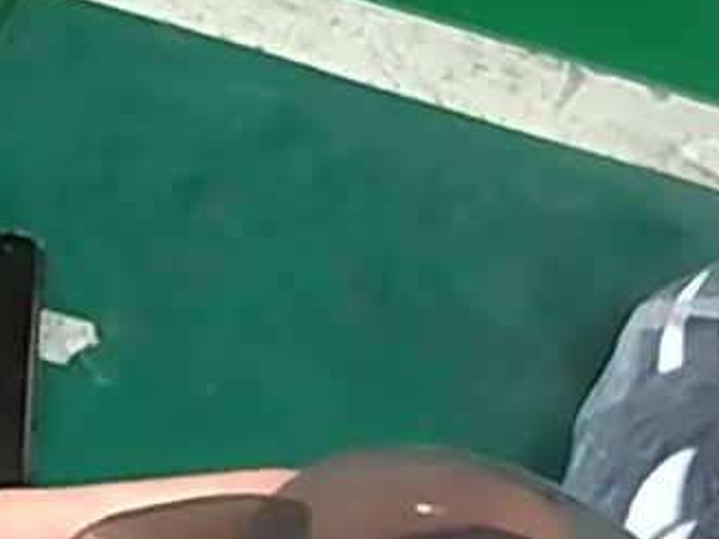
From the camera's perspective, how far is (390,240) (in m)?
0.40

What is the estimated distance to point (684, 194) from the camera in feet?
1.38

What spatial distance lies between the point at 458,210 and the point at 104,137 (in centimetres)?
11.1

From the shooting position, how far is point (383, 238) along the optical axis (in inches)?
15.83

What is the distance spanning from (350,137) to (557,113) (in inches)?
2.74

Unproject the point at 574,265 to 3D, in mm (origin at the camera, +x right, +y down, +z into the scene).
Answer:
(64, -2, 402)

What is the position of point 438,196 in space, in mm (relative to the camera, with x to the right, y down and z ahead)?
(24, -23, 415)

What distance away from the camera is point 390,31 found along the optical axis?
44.8cm

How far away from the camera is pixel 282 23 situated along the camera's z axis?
44.5cm

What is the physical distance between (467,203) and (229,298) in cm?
8.3

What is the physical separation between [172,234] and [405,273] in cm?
7.0

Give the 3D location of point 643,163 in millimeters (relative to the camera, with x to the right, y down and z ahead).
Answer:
(90, -34, 429)

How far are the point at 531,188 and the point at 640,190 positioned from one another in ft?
0.11

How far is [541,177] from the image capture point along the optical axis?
1.389 feet

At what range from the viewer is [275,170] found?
1.343 ft

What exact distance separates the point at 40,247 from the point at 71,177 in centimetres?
3.4

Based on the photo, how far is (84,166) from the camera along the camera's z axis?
400 millimetres

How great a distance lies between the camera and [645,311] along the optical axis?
358 millimetres
